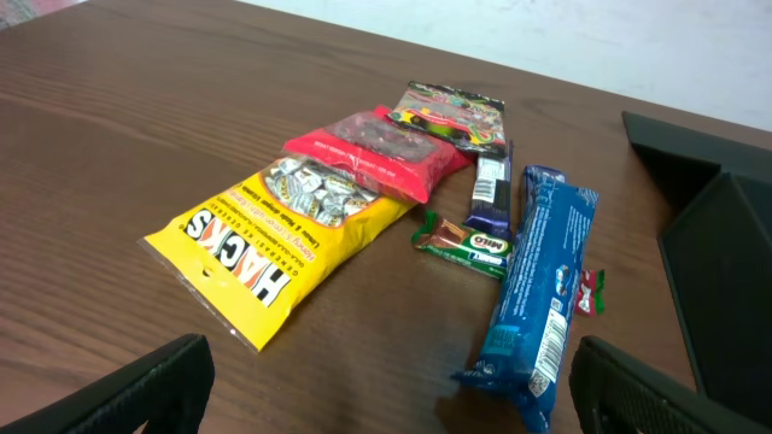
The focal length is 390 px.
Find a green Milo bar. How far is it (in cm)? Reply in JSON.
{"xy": [462, 245], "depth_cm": 28.4}
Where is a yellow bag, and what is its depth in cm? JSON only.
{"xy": [253, 247], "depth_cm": 24.7}
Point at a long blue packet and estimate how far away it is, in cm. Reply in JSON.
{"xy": [515, 369], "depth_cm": 19.9}
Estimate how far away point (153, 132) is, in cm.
35.2
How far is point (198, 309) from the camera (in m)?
0.24
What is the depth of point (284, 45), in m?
0.51
